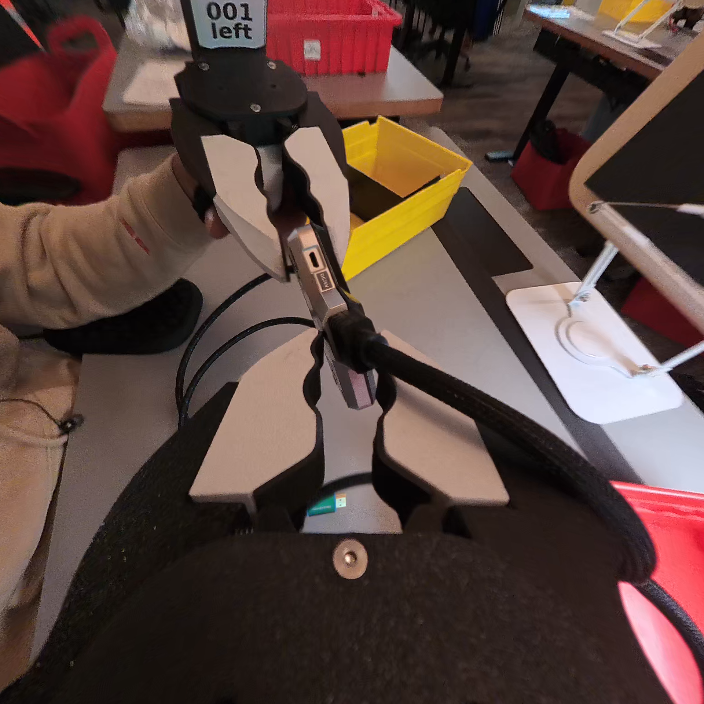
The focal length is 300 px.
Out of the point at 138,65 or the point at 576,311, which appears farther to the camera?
the point at 138,65

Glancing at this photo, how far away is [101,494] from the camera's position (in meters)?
0.298

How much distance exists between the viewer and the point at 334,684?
0.038 metres

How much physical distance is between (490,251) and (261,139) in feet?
1.533

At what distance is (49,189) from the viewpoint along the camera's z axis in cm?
60.5

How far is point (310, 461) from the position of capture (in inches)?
2.76

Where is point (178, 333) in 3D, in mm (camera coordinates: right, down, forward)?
(-226, -24, 384)

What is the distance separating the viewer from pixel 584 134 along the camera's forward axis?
1.870 metres

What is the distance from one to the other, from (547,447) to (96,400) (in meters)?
0.446

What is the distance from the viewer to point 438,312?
45.2cm

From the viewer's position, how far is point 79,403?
343 mm

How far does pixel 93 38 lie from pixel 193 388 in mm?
1105

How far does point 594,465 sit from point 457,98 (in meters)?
3.478

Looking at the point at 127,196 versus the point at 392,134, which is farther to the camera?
the point at 392,134

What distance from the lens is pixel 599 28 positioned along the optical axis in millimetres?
1423

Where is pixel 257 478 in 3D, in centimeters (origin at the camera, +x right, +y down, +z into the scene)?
(-2.1, 2.8, 6.6)

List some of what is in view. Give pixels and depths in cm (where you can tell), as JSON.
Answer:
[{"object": "thick black braided cable", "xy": [476, 403]}, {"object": "yellow bin", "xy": [411, 213], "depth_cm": 46.1}, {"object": "switch", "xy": [318, 274], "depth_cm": 12.8}, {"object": "table", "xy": [419, 304], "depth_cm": 45.7}]

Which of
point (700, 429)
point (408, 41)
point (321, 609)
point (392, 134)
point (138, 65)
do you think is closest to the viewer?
point (321, 609)
